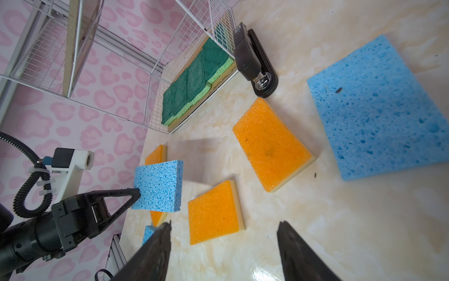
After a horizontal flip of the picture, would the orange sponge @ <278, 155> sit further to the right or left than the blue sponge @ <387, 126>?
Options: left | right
right
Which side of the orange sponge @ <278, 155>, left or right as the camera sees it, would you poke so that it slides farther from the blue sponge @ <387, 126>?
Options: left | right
right
